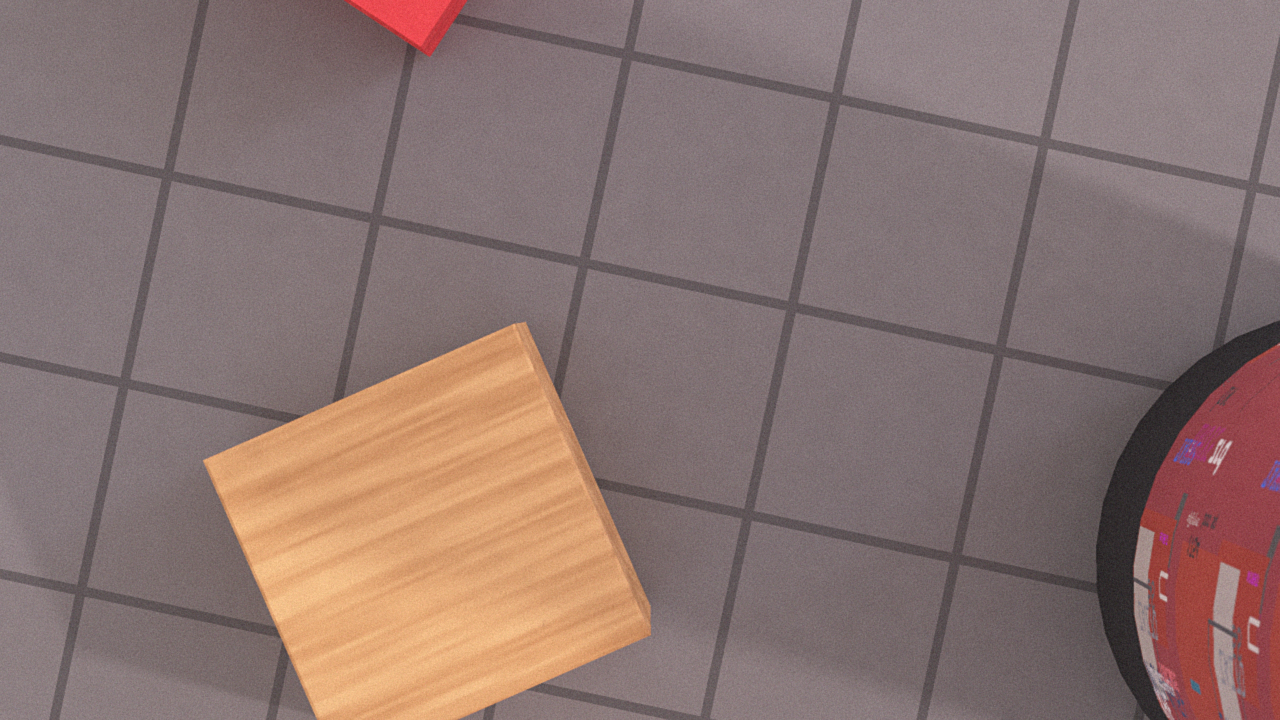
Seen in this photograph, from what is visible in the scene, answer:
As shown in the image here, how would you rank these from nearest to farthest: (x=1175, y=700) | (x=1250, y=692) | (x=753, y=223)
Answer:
(x=1250, y=692) → (x=1175, y=700) → (x=753, y=223)

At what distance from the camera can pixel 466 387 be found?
467 millimetres

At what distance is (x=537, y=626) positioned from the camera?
467 millimetres

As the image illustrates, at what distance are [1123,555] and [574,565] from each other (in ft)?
0.26

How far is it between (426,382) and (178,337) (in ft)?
0.20

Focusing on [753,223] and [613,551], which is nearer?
[613,551]

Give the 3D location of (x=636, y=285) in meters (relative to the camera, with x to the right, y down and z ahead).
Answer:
(-0.001, -0.011, 0.513)

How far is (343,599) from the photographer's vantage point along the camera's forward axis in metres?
0.47

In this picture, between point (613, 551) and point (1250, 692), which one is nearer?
point (1250, 692)

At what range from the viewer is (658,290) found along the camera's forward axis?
51.3cm

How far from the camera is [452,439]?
467 millimetres

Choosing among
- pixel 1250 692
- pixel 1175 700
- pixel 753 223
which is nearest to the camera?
pixel 1250 692

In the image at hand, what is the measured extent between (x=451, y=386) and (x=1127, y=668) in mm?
111

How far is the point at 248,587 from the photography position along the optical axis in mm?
514

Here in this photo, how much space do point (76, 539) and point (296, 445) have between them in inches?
2.44

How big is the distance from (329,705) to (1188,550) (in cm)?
12.0

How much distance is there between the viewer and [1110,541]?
50.0 cm

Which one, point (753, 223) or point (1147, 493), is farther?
point (753, 223)

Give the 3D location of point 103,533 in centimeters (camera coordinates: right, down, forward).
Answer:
(-8.1, 2.6, 51.4)

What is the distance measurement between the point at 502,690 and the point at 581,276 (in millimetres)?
74

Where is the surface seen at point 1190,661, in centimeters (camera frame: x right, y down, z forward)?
(6.9, 3.8, 42.7)

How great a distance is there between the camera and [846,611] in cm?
51.4

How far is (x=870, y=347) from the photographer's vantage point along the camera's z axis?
1.684 feet
